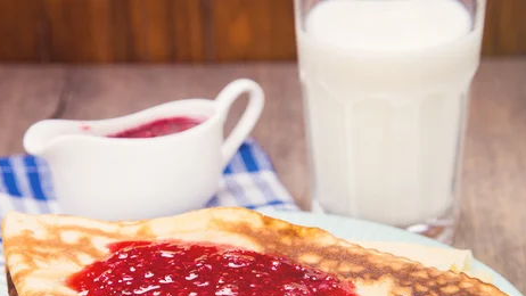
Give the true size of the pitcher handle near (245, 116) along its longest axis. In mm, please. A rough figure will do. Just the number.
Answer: 46
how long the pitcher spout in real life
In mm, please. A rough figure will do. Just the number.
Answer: 28
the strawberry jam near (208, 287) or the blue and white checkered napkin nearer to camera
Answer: strawberry jam
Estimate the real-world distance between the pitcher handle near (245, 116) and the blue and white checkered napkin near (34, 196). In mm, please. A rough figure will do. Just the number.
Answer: 116
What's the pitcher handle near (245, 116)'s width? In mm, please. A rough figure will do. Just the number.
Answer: 23
